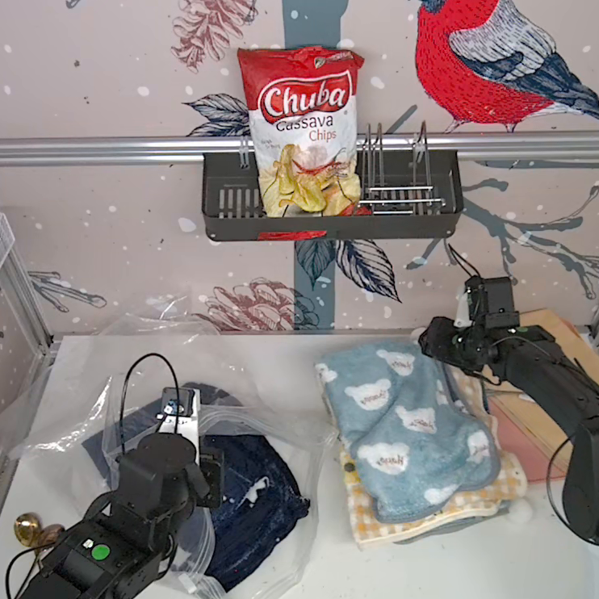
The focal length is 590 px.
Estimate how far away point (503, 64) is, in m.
0.891
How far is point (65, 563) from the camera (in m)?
0.520
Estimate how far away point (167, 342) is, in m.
1.221
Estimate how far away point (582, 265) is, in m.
1.195
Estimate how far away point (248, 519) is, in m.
0.939
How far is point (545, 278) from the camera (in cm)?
120.8
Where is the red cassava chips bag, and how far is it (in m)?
(300, 99), 0.831 m
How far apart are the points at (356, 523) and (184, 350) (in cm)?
54.6
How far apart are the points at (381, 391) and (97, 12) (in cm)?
68.9
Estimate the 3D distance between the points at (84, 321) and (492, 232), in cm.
85.4
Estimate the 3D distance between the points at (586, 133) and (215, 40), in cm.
60.6
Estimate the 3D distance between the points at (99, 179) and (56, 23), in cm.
24.9
